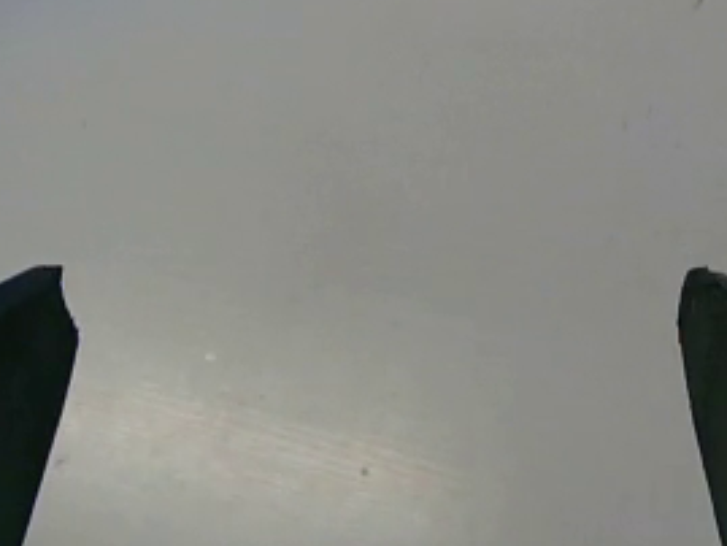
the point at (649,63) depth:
51.3 cm
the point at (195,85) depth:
56.8 cm
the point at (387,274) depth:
50.8 cm
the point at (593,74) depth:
51.8 cm
